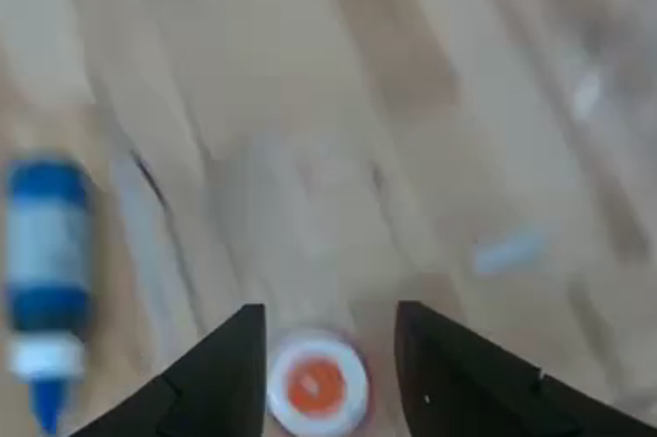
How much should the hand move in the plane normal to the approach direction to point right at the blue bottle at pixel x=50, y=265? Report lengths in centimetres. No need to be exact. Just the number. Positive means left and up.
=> [11, -4]
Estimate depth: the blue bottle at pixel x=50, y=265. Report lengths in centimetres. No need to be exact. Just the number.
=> 24
